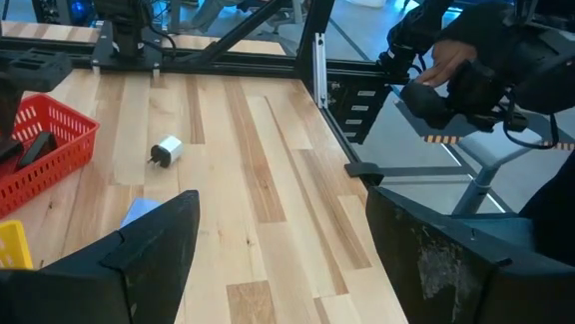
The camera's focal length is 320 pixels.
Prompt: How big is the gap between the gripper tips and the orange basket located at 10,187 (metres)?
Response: approx. 0.348 m

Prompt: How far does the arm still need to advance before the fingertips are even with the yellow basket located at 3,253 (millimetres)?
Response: approx. 144 mm

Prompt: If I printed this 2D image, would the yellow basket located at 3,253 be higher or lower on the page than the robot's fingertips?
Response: lower

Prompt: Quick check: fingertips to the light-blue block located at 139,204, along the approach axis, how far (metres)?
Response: approx. 0.222 m

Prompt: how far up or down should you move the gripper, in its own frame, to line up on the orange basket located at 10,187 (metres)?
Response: 0.097 m down

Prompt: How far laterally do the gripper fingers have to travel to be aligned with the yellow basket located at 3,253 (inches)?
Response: 9.6 in left

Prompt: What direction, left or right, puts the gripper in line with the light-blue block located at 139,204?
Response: left

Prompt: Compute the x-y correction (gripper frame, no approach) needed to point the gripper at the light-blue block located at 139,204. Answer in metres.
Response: 0.144 m left, 0.129 m down

